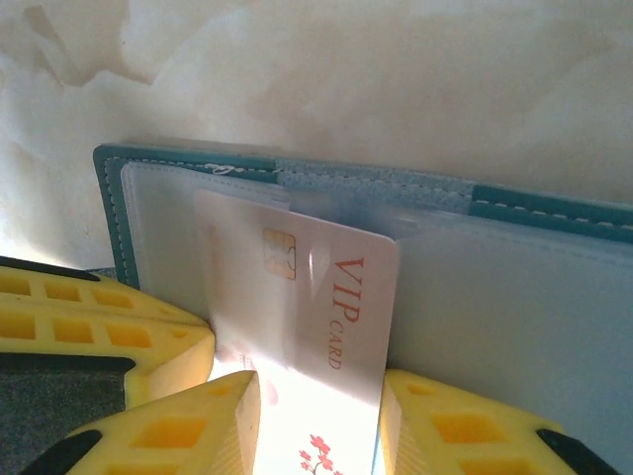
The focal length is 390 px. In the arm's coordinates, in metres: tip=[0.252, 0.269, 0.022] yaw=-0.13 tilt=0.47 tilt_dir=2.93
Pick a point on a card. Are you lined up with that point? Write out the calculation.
Card: pixel (300, 286)
Where the gripper would land: (323, 382)
Error right in the image ≈ -0.006 m
Error up in the image ≈ 0.025 m
Image right, in the arm's axes = (cos(yaw), sin(yaw)) = (cos(-0.13), sin(-0.13)) = (0.992, -0.130)
Image up, in the arm's axes = (-sin(yaw), cos(yaw)) = (0.130, 0.992)
Move = error right × image right + error up × image up = -0.006 × (0.992, -0.130) + 0.025 × (0.130, 0.992) = (-0.003, 0.026) m
Goal = tip + move = (0.252, 0.269) + (-0.003, 0.026) = (0.249, 0.295) m
Distance to move = √((-0.003)² + 0.026²) = 0.026 m
Lined up (within 0.02 m)? 0.026 ≥ 0.02, so no
